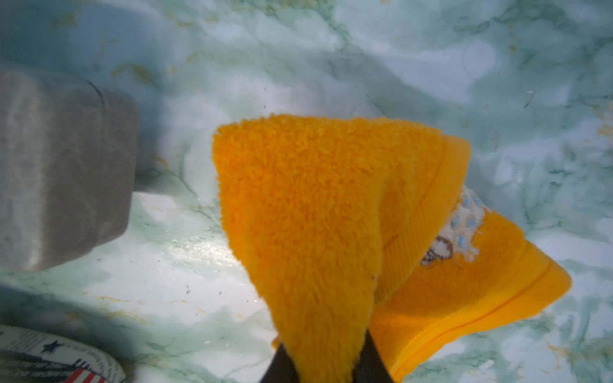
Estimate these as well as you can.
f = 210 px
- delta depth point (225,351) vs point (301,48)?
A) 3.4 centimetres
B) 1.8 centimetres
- A
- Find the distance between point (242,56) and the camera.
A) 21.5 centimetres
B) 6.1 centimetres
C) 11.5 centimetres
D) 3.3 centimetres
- C
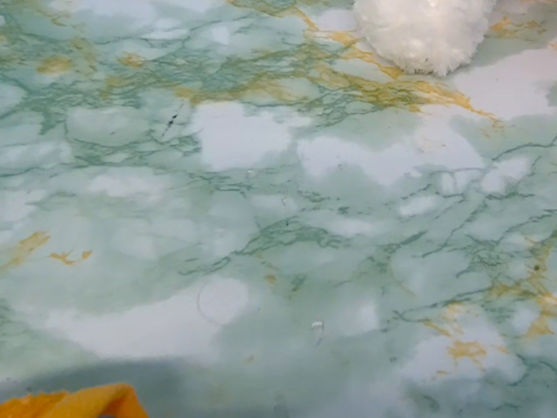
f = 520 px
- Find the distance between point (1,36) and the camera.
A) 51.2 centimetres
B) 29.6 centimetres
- B
